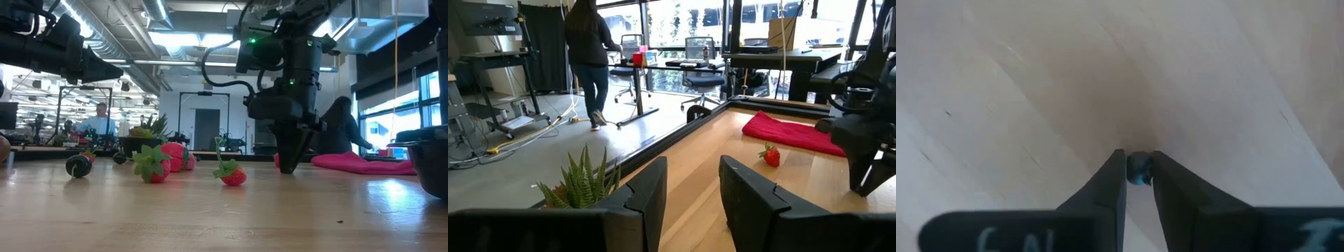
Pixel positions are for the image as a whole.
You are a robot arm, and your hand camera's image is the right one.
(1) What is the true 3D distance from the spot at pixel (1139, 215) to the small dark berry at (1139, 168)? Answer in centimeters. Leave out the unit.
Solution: 2.6
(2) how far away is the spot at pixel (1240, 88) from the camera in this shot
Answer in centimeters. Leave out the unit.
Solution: 9.4
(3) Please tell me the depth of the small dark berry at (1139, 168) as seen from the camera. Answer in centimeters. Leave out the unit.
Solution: 9.8
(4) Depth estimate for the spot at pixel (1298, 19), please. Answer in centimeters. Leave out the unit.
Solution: 8.8
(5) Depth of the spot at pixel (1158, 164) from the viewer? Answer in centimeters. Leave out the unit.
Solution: 9.1
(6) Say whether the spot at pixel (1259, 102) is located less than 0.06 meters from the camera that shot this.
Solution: No
